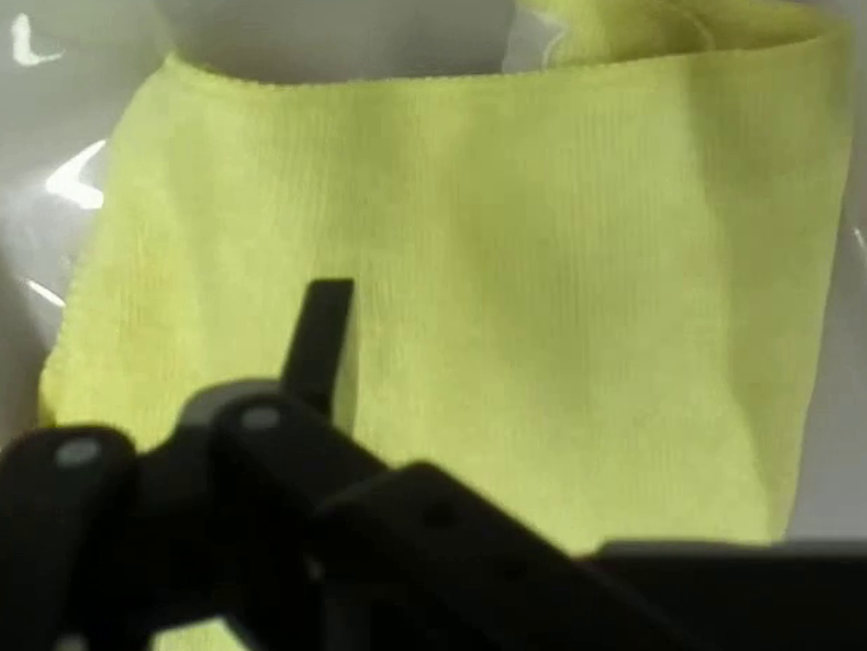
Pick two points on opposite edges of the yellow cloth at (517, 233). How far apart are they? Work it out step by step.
True size ≈ 15.2 cm
Opposite edges: (114, 135), (822, 308)
Apparent size = √((822 - 114)² + (308 - 135)²) = 729 px
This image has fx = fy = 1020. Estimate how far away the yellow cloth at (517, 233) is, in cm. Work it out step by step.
Depth = focal length × true size / apparent size = 1020 × 15.2 / 729 = 21.3 cm
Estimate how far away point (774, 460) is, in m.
0.224
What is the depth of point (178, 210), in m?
0.202
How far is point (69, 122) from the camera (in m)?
0.254
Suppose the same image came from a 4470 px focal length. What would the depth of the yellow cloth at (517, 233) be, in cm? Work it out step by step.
Depth = focal length × true size / apparent size = 4470 × 15.2 / 729 = 93.2 cm
